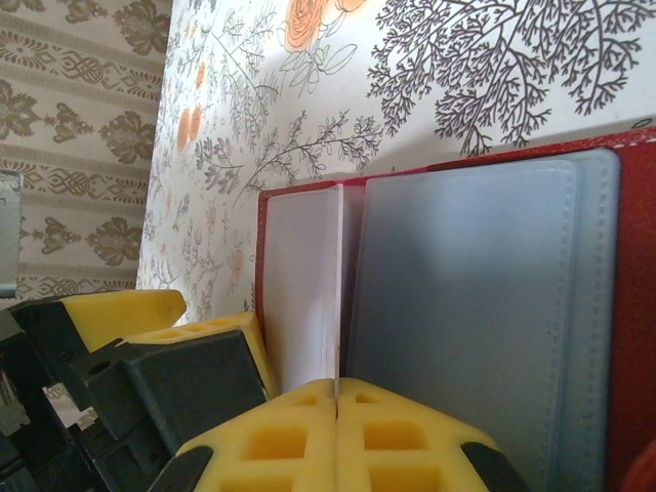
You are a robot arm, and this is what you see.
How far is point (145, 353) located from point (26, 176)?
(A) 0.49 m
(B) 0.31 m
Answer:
(A) 0.49 m
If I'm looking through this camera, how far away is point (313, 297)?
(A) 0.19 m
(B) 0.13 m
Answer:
(B) 0.13 m
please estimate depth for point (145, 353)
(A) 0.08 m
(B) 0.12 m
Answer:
(B) 0.12 m
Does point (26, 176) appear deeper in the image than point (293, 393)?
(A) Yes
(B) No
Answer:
(A) Yes
